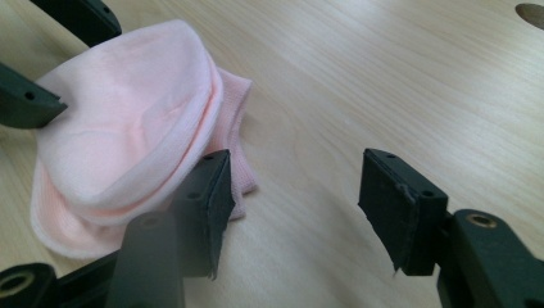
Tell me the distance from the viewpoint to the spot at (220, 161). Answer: Approx. 84 mm.
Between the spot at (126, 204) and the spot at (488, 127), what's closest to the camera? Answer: The spot at (126, 204).
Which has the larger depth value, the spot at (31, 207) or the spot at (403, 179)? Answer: The spot at (31, 207).
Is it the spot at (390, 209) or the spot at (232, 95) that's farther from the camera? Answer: The spot at (232, 95).
